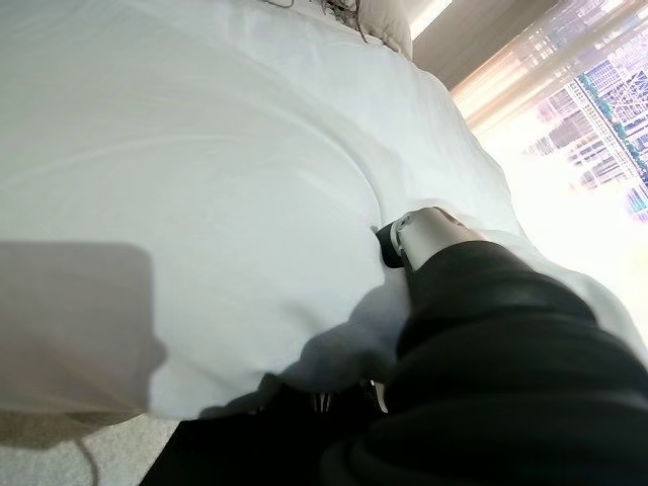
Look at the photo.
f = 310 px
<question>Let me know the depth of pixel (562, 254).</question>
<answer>2350 mm</answer>
